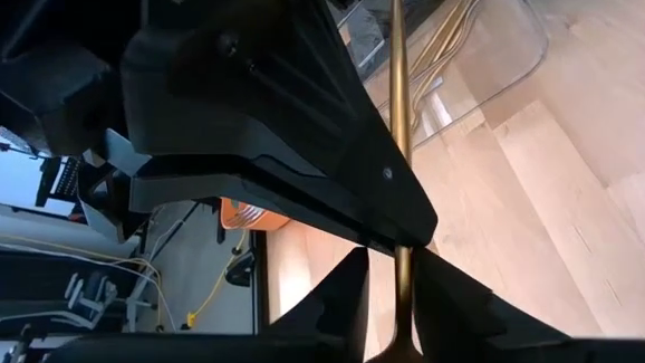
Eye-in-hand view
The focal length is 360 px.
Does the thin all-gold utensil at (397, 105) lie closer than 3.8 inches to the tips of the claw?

yes

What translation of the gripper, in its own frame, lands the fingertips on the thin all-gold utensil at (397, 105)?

right by 0.2 inches, up by 1.7 inches, forward by 0.9 inches

